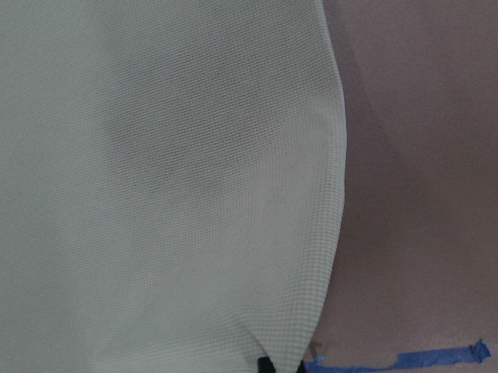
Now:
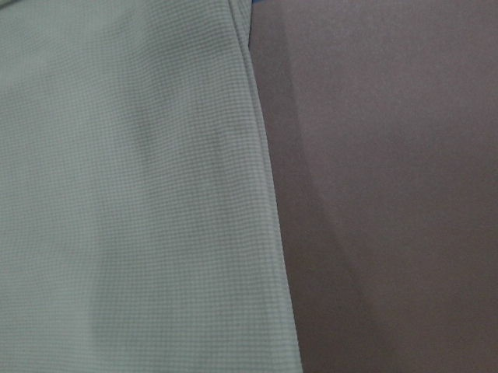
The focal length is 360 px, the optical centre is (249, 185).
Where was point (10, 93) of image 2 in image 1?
out of view
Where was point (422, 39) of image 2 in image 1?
out of view
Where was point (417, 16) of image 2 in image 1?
out of view
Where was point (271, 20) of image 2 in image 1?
out of view
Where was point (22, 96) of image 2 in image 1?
out of view
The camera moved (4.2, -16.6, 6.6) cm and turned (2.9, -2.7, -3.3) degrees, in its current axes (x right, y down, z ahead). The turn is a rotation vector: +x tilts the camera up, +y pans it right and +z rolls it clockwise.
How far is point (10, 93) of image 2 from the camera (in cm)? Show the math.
Match in image 1: out of view, so can't triangulate
Depth ≈ 20.9 cm
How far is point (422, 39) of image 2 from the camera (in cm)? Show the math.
Match in image 1: out of view, so can't triangulate
Depth ≈ 16.3 cm
